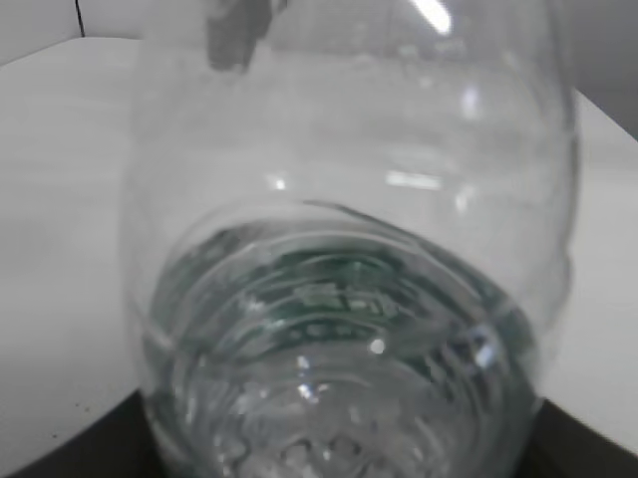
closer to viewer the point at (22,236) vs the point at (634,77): point at (22,236)
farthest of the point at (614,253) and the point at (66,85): point at (66,85)
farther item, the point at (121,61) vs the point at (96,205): point at (121,61)
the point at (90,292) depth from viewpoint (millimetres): 184
